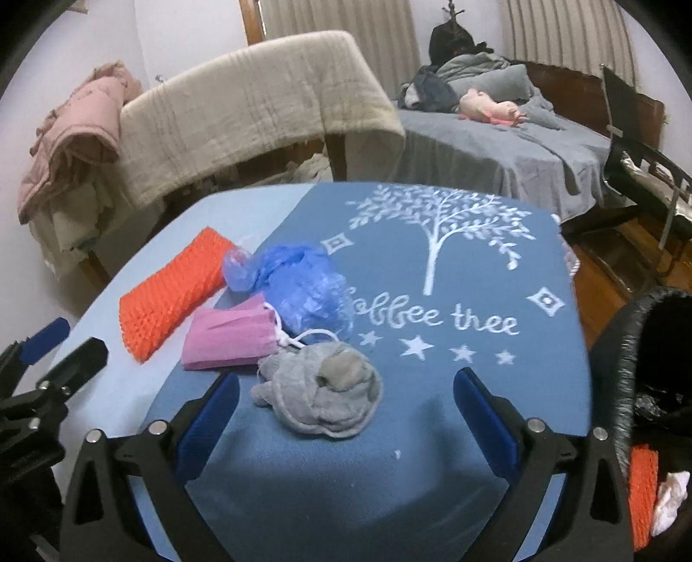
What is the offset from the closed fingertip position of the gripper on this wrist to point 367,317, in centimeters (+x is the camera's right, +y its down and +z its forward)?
(1.3, -2.1, 5.0)

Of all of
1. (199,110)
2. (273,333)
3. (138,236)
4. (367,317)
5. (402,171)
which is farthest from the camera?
(138,236)

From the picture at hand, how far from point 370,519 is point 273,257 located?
173 millimetres

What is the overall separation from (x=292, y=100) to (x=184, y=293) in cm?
49.6

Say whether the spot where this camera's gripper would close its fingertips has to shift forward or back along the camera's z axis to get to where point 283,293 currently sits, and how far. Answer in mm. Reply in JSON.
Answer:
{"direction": "forward", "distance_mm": 30}

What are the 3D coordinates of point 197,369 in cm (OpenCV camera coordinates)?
(-10.9, 5.5, 16.7)

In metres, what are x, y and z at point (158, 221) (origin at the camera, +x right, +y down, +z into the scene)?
(-1.338, -0.517, 1.494)

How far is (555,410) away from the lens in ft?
0.346

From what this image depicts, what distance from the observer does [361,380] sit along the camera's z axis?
4.52 inches

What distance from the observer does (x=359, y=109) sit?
465 mm

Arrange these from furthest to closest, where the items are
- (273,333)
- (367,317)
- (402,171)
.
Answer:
1. (402,171)
2. (367,317)
3. (273,333)

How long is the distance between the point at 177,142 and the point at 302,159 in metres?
1.838

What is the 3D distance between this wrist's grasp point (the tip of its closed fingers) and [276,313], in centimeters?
5.2

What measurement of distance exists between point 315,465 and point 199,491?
7.5 cm

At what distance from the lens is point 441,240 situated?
22.6 cm

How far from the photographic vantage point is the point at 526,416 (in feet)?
0.359

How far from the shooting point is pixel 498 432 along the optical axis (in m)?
0.067

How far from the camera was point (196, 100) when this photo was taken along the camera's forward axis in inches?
15.17

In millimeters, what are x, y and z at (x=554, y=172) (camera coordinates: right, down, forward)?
(684, -402, 601)

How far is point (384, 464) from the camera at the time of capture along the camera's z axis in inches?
4.38

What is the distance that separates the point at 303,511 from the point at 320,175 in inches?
77.27

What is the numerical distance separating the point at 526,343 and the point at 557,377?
3.2 centimetres

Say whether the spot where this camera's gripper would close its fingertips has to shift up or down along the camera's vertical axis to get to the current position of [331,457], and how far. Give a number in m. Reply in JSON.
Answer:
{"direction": "down", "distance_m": 0.047}

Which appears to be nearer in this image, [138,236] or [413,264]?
[413,264]

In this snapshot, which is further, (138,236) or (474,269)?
(138,236)

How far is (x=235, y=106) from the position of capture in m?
0.426
